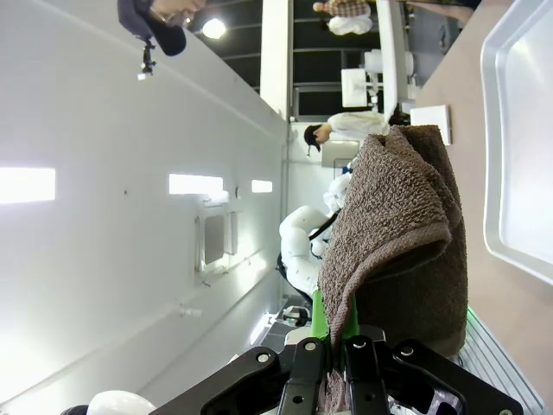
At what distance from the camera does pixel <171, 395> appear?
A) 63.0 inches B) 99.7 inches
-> B
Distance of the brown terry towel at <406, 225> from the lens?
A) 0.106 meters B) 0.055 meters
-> A
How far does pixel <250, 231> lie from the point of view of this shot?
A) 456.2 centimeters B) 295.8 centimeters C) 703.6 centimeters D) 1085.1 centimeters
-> A
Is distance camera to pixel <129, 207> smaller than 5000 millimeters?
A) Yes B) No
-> A
